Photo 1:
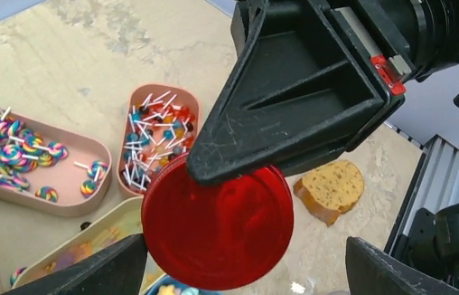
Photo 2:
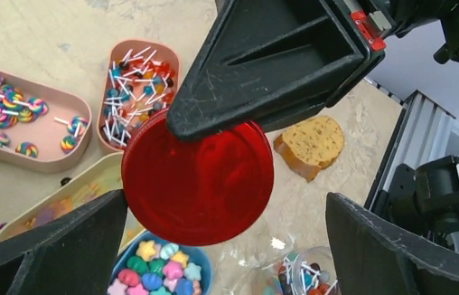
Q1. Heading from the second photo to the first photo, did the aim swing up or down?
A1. Up

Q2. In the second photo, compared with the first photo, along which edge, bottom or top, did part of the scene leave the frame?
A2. Top

